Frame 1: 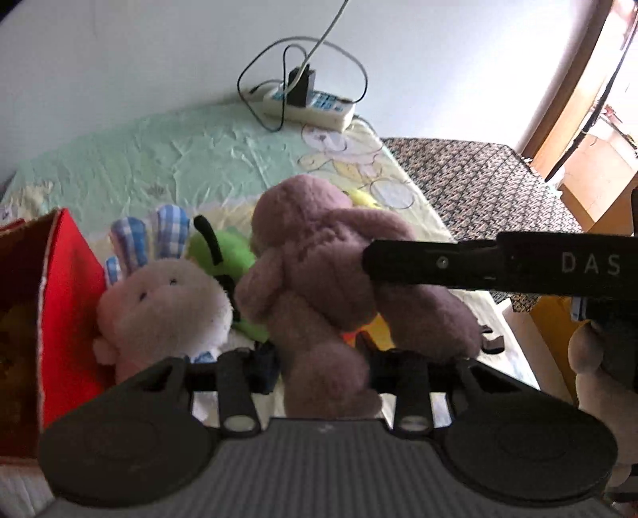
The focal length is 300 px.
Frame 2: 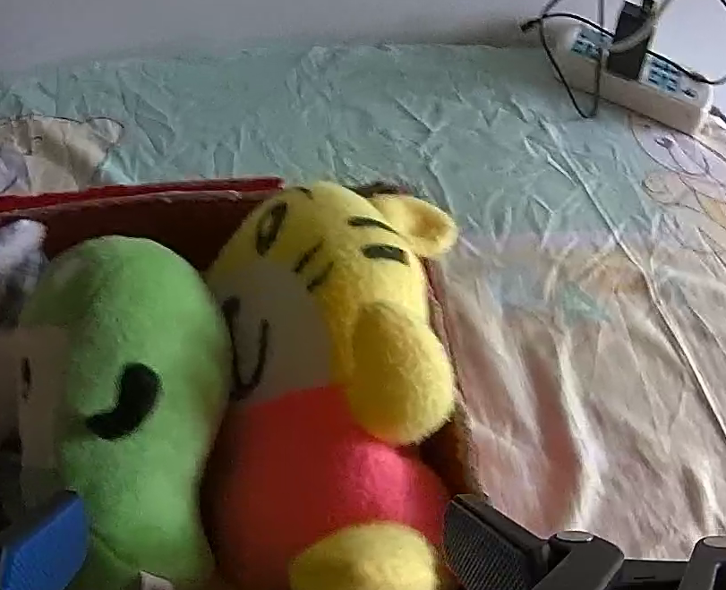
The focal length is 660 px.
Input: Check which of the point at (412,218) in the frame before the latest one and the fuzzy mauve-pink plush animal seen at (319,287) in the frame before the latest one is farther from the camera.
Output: the point at (412,218) in the frame before the latest one
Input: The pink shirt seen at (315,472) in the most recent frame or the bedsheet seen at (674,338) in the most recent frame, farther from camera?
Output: the bedsheet
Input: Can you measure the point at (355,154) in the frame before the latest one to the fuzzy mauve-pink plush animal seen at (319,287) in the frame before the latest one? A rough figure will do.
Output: 398 millimeters
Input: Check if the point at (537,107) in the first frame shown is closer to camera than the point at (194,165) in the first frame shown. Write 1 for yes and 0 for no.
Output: 0
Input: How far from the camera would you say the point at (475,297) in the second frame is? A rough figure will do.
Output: 424 millimeters
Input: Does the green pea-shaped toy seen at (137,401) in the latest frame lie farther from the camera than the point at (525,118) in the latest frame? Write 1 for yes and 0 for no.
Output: 0
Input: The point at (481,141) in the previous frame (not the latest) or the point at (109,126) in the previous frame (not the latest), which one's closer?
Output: the point at (109,126) in the previous frame (not the latest)
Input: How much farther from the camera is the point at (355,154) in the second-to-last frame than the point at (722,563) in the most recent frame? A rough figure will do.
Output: 380 millimeters
